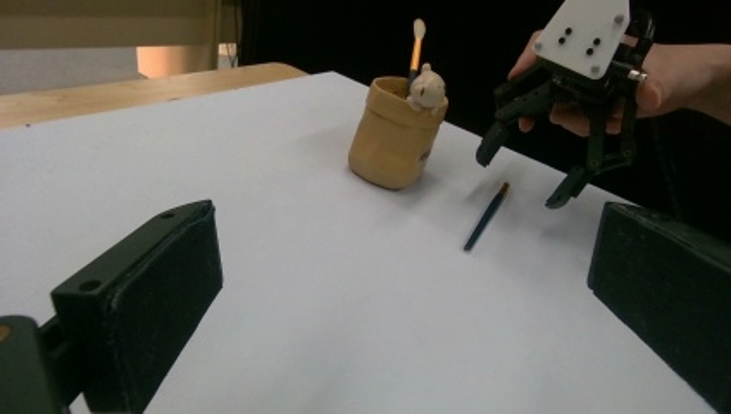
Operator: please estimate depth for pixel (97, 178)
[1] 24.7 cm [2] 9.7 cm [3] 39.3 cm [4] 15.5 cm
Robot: [1] 24.7 cm
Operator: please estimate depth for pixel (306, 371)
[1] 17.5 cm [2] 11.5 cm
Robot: [1] 17.5 cm
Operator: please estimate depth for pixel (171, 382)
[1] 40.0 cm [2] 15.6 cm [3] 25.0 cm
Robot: [2] 15.6 cm
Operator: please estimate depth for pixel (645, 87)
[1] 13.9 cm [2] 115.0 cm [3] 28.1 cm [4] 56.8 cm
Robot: [3] 28.1 cm
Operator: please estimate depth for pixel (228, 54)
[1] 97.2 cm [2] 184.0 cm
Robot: [2] 184.0 cm
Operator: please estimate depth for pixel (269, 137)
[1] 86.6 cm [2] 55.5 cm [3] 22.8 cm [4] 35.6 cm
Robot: [4] 35.6 cm
